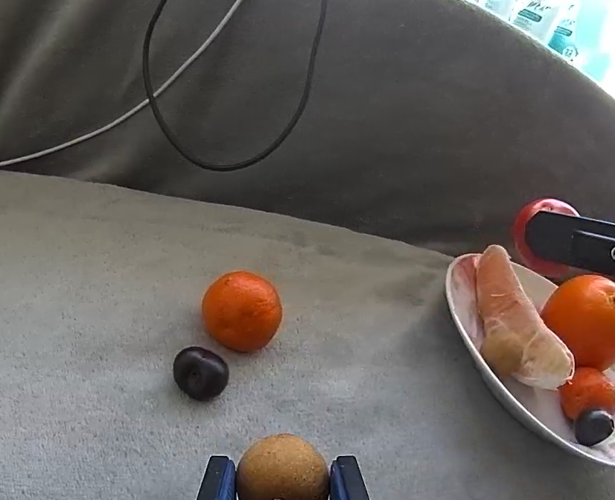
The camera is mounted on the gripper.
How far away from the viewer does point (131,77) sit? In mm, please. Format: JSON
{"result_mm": 274}
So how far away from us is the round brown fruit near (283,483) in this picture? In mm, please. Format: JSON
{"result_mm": 100}
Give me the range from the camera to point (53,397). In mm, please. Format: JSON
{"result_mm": 153}
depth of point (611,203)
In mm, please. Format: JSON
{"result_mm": 383}
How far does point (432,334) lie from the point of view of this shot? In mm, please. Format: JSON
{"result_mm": 265}
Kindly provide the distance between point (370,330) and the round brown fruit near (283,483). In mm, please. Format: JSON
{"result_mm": 156}
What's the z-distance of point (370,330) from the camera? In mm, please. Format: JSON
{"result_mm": 250}
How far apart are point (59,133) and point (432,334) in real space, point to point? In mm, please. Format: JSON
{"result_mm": 283}
